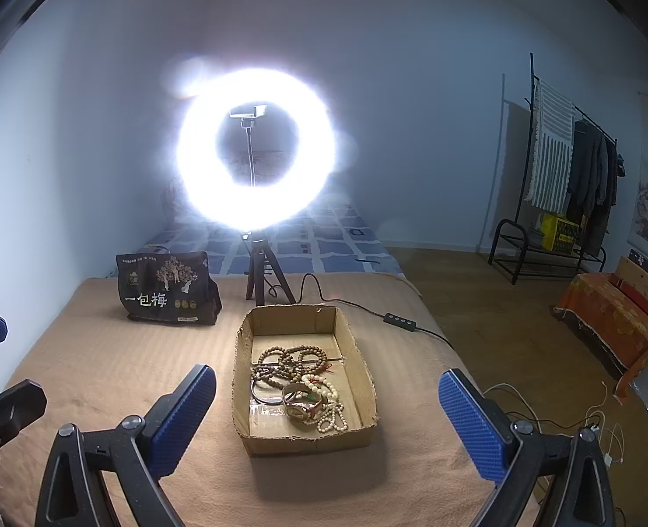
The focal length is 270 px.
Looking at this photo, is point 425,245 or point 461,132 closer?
point 461,132

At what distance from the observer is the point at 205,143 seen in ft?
1.364

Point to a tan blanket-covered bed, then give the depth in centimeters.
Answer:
(104,365), 35.7 centimeters

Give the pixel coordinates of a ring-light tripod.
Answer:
(259, 272)

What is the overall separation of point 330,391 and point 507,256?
224.1 centimetres

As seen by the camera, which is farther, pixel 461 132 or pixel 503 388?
pixel 461 132

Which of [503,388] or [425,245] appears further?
[425,245]

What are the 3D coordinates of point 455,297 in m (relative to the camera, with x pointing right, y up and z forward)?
(0.723, -0.176, 1.350)

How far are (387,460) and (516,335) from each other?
1.143 meters

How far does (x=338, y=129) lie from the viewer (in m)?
1.563

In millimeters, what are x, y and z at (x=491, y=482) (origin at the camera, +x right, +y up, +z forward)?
(225, -283, 213)

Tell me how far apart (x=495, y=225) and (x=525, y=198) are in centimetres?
50.1

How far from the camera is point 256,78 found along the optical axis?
350 mm

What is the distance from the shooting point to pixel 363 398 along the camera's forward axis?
33.3cm

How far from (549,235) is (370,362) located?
199.1 centimetres

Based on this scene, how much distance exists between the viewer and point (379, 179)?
172.4 cm

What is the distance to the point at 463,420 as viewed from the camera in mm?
78

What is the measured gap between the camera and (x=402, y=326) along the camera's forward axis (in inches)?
20.96

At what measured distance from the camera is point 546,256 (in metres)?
1.894
